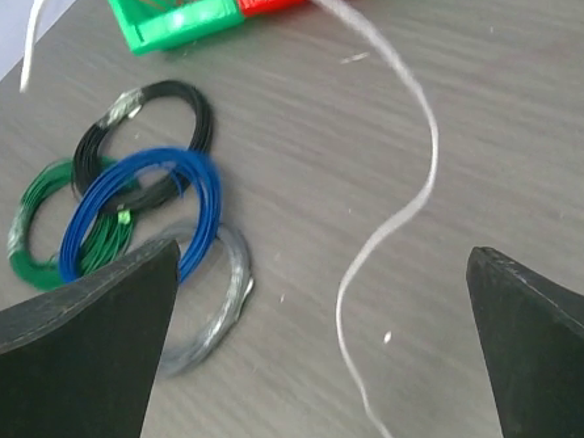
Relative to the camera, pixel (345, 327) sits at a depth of 334mm.
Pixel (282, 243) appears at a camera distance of 381mm.
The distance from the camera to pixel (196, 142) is 442mm.
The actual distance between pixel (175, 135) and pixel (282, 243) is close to 168mm.
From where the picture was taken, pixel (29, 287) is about 465mm away.
